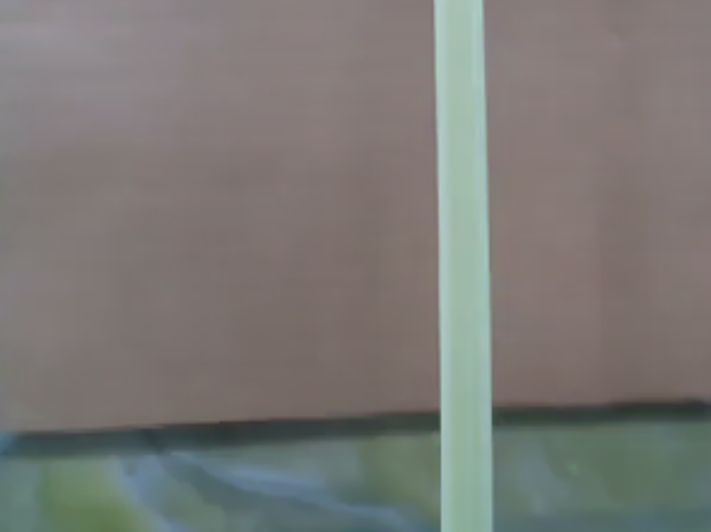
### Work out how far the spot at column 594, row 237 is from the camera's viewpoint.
Its depth is about 12 in.

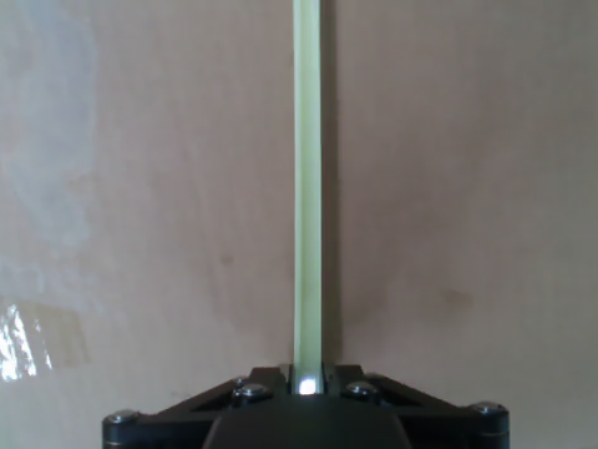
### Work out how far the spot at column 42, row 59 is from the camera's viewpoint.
Its depth is about 9 in.

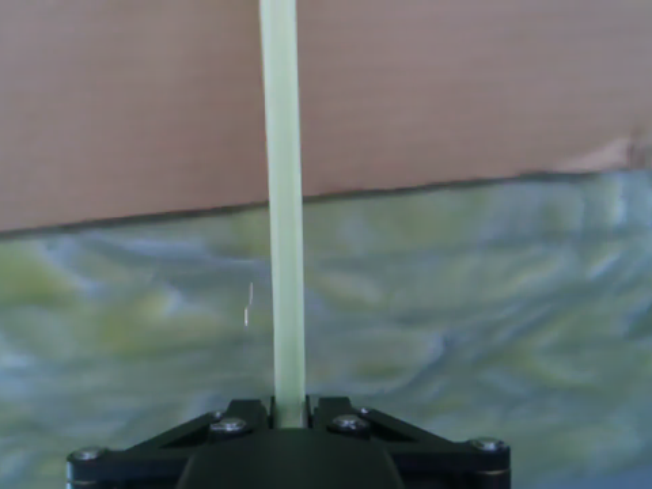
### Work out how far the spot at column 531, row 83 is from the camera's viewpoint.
Its depth is about 11 in.

